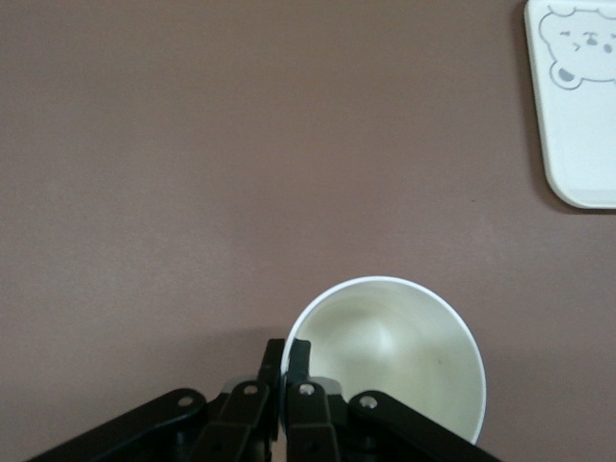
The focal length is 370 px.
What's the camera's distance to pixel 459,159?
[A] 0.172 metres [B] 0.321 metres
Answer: [B] 0.321 metres
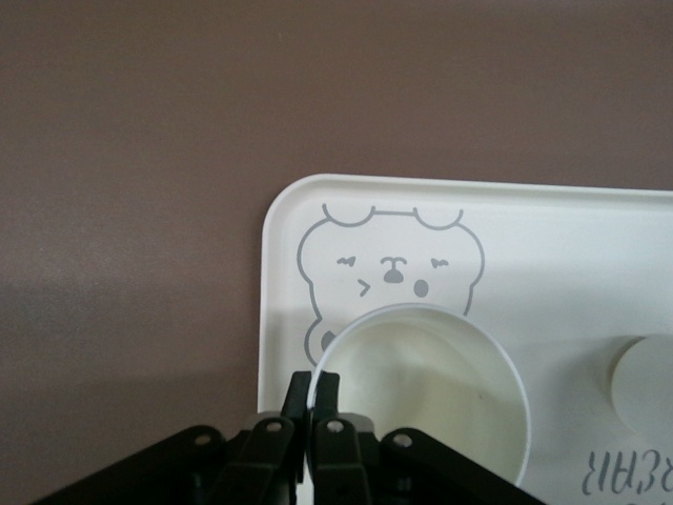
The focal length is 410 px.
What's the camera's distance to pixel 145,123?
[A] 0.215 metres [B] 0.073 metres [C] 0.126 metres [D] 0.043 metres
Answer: [A] 0.215 metres
